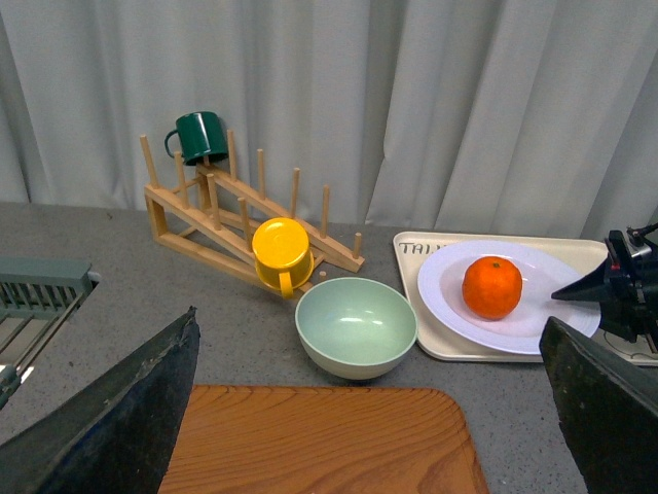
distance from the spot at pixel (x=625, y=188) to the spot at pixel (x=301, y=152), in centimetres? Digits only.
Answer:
56.4
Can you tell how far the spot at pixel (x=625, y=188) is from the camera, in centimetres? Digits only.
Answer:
70.7
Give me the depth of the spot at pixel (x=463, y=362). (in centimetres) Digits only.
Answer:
48.4
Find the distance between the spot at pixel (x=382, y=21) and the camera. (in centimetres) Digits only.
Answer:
57.6
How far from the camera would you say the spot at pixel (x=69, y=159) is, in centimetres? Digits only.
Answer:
68.8
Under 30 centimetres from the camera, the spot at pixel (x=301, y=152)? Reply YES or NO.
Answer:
NO
